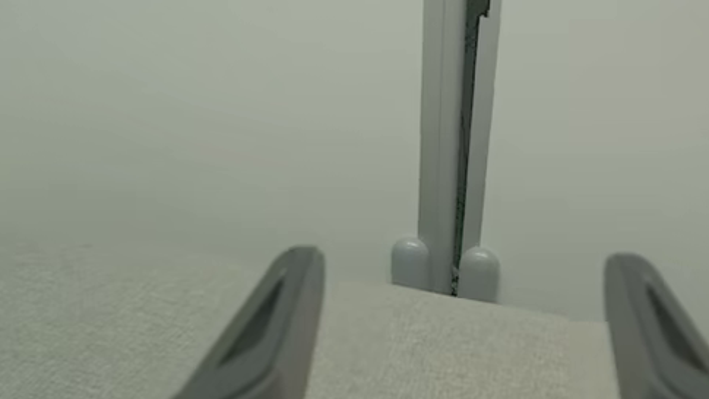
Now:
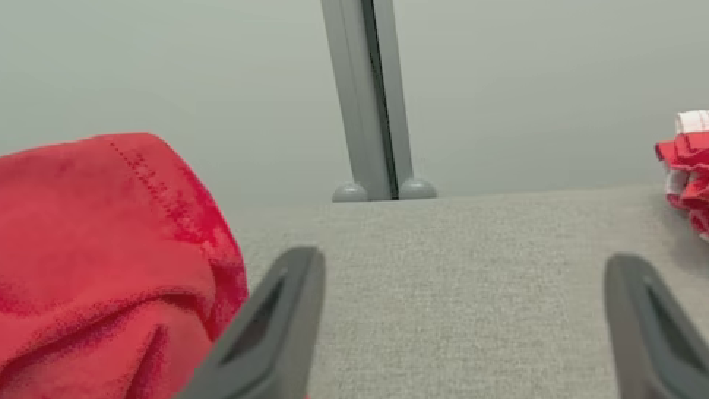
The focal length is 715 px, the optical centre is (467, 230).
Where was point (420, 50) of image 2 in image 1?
[513, 121]
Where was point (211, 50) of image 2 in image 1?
[302, 78]
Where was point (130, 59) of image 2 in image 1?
[221, 70]
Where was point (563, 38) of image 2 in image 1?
[667, 140]
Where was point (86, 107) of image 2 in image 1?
[170, 107]
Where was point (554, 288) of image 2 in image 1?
out of view
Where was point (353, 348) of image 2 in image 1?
out of view
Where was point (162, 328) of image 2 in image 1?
out of view
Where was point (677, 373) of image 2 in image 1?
on the gripper
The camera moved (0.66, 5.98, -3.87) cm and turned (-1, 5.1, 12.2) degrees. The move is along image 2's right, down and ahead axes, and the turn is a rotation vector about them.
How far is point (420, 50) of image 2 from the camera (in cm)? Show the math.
In image 1: (513, 121)
Lens distortion: small
Corrected for the turn = (513, 121) rotated by (1, -5.1, -12.2) degrees = (424, 108)
Shift in y = 108 - 50 = 58 px
Pixels from centre = 108 - 230 = -122 px
Depth = (focal length * move down - pixels from centre * move ahead) / shift = (715 * 5.98 - (-122) * (-3.87)) / 58 = (4275.7 - 472.14) / 58 = 3803.56 / 58 = 65.6 cm
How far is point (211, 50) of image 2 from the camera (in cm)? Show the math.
In image 1: (302, 78)
Lens distortion: small
Corrected for the turn = (302, 78) rotated by (1, -5.1, -12.2) degrees = (202, 107)
Shift in y = 107 - 50 = 57 px
Pixels from centre = 107 - 230 = -123 px
Depth = (focal length * move down - pixels from centre * move ahead) / shift = (715 * 5.98 - (-123) * (-3.87)) / 57 = (4275.7 - 476.01) / 57 = 3799.69 / 57 = 66.7 cm
